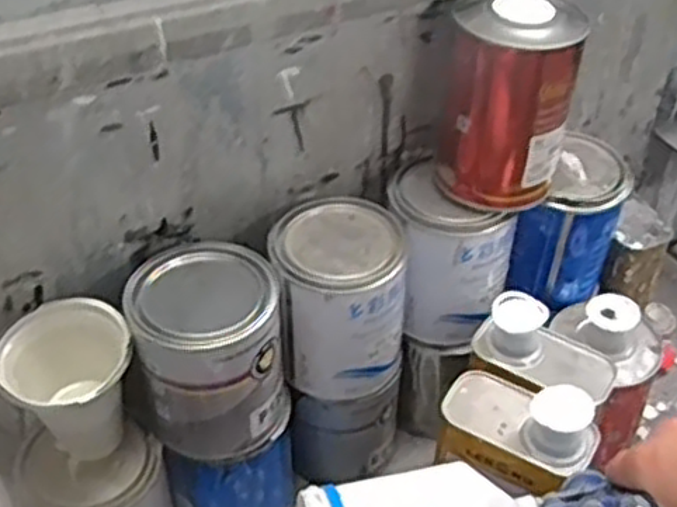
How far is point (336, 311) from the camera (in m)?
0.664
